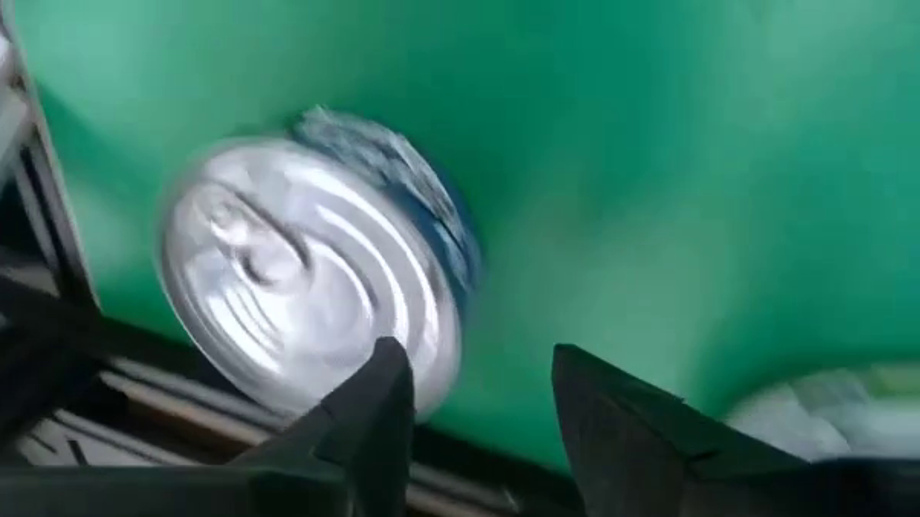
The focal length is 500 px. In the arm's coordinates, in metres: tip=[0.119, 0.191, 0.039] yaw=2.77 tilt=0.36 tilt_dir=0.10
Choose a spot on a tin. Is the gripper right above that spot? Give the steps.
Tin: at (320, 245)
Going straight down, the gripper lands at: (516, 275)
Error right in the picture ≈ -0.039 m
Error up in the picture ≈ 0.021 m
Picture right, in the arm's axes = (cos(yaw), sin(yaw)) = (cos(2.77), sin(2.77)) = (-0.932, 0.363)
Picture up, in the arm's axes = (-sin(yaw), cos(yaw)) = (-0.363, -0.932)
Move = error right * picture right + error up * picture up = -0.039 * (-0.932, 0.363) + 0.021 * (-0.363, -0.932) = (0.029, -0.034) m
Target = tip + move = (0.119, 0.191) + (0.029, -0.034) = (0.148, 0.157) m
Distance to move = sqrt(0.029^2 + (-0.034)^2) = 0.045 m
Lined up (within 0.02 m)? 0.045 >= 0.02, so no
